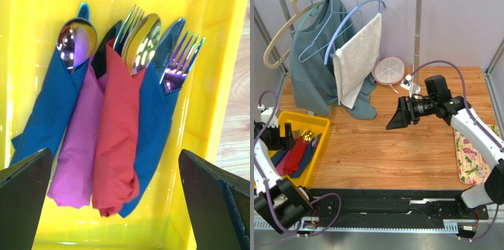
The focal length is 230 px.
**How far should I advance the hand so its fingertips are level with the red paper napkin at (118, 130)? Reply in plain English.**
Roughly 0.069 m ahead of the tips.

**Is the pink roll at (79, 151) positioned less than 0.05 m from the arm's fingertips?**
Nope.

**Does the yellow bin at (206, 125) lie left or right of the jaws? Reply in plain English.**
Going by the photo, right.

